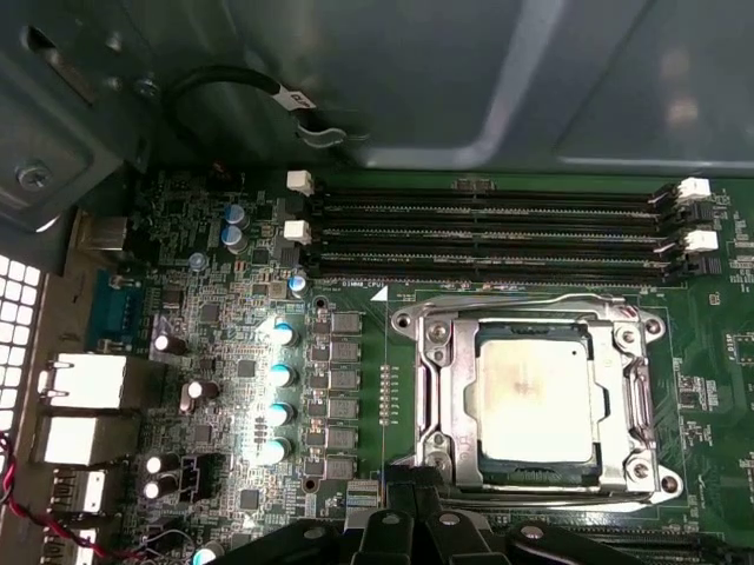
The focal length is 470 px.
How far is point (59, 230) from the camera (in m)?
0.154
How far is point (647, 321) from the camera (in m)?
0.176
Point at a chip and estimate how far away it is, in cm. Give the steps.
Pixel: (346, 323)
Opposite edges: (331, 324), (361, 324)
Span in the image = 361 - 331 = 30 px
Real span ≈ 1.1 cm
Depth = focal length × real span / span in the image = 470 × 1.1 / 30 = 17.2 cm
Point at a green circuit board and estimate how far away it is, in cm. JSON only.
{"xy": [702, 361], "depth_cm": 17.2}
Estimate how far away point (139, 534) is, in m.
0.161
